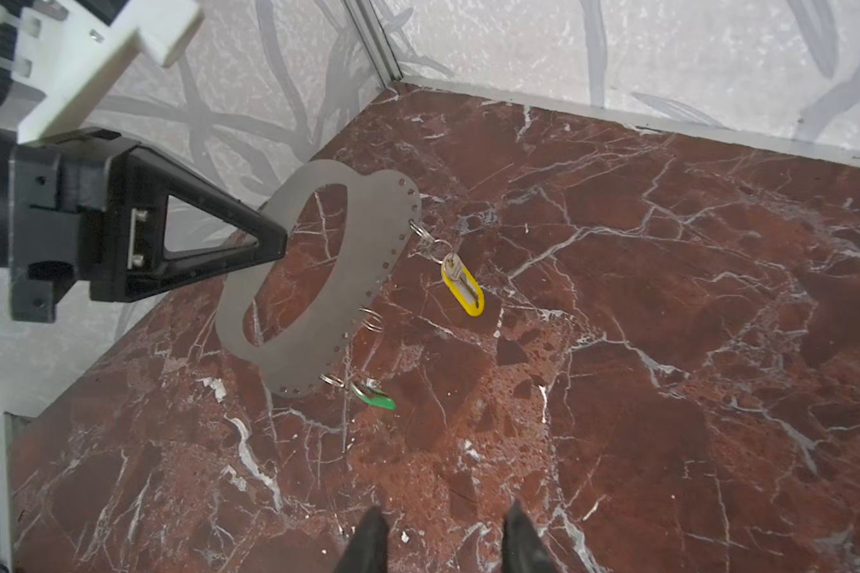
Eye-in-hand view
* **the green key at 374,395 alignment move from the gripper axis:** 53 millimeters to the left, 170 millimeters down
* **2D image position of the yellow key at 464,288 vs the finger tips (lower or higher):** higher
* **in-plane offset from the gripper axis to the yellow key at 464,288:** 27 millimeters to the right, 91 millimeters down
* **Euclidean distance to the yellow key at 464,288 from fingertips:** 290 millimeters
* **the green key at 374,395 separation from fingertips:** 297 millimeters
